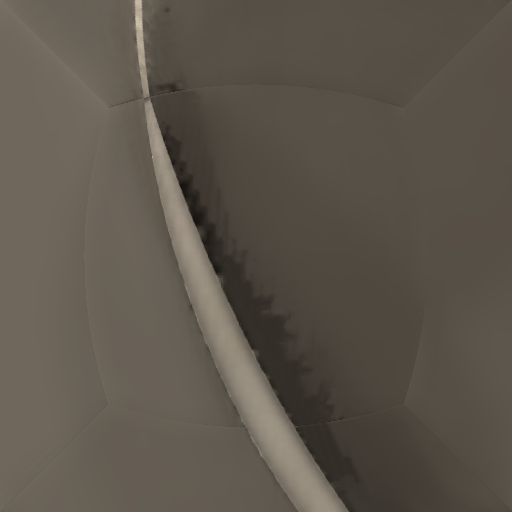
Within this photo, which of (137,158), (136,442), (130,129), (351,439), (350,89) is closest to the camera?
(136,442)

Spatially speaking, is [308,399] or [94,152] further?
[308,399]

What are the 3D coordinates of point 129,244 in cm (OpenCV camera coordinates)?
(-5.5, -0.5, 8.5)

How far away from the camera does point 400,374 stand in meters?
0.07

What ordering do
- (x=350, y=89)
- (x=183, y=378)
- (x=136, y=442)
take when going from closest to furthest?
1. (x=136, y=442)
2. (x=350, y=89)
3. (x=183, y=378)

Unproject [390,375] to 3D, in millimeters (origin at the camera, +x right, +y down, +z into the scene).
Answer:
(58, 52, 72)

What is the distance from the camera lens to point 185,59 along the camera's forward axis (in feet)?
0.62

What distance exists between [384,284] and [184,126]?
380 millimetres

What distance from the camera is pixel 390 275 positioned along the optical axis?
64 millimetres

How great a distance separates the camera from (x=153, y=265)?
0.14 metres

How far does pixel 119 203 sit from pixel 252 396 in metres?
0.40

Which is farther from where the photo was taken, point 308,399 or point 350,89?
point 308,399

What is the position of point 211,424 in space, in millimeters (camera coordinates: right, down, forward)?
(-23, 89, 90)

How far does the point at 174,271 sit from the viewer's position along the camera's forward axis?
314 mm

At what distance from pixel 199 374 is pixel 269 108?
6.87 inches

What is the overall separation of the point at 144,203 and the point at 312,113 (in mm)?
170

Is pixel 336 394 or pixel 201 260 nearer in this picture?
pixel 336 394

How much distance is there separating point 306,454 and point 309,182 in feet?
1.47

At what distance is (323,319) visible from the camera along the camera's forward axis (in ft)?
0.38

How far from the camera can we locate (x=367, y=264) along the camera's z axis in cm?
7.3

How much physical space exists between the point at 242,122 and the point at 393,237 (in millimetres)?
116

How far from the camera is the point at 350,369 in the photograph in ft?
0.33

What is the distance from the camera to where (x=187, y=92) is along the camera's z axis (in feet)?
0.75
